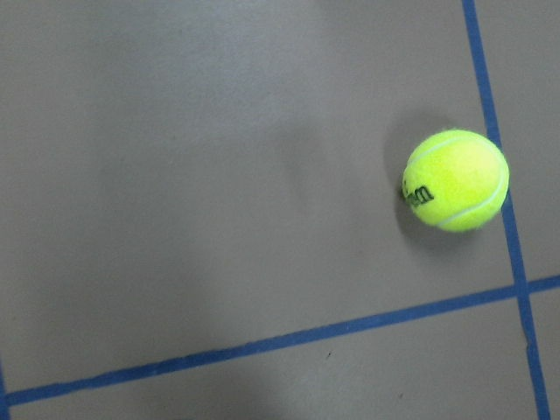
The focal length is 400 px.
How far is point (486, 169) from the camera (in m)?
0.253
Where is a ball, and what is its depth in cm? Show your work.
Position in the image: (456, 177)
Endpoints: (408, 163), (505, 197)
Size in pixels = √((505 - 408)² + (197 - 163)²) = 103 px
True size ≈ 6.5 cm
Depth = focal length × true size / size in pixels = 400 × 6.5 / 103 = 25.2 cm
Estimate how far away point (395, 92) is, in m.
0.316
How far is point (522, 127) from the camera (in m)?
0.321
